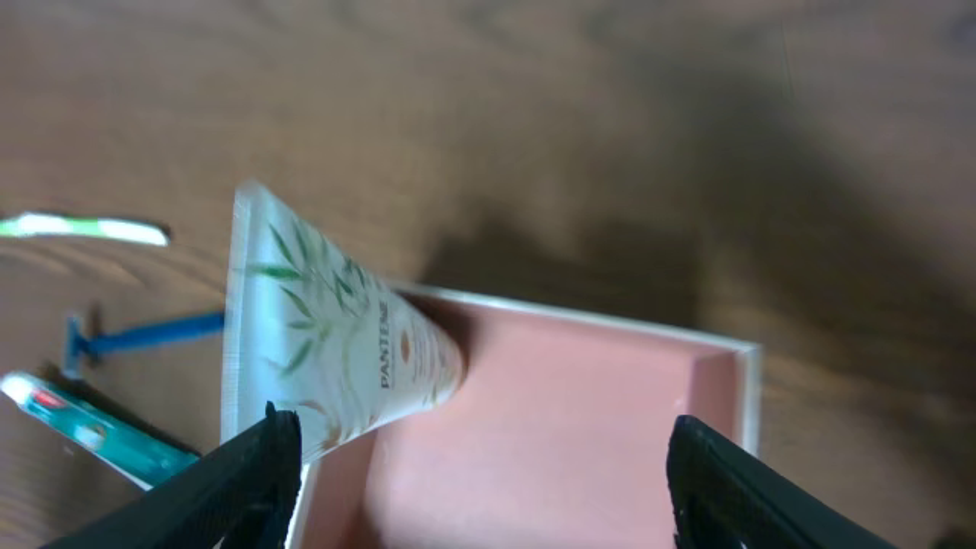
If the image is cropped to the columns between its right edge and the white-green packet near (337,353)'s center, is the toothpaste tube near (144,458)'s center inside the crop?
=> no
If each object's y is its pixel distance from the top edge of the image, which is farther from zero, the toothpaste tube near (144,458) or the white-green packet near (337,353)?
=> the toothpaste tube
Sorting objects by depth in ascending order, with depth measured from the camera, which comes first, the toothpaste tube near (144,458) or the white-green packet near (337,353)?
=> the white-green packet
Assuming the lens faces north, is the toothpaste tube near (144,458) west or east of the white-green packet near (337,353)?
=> west
